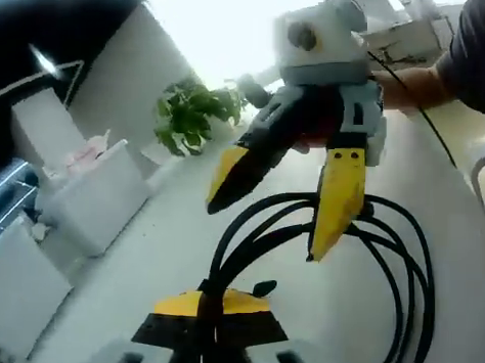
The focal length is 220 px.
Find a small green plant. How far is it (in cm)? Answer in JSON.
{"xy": [186, 105], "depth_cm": 83.6}
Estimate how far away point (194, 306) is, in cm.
8.6
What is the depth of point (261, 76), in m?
2.078
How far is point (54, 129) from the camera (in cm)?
225.3
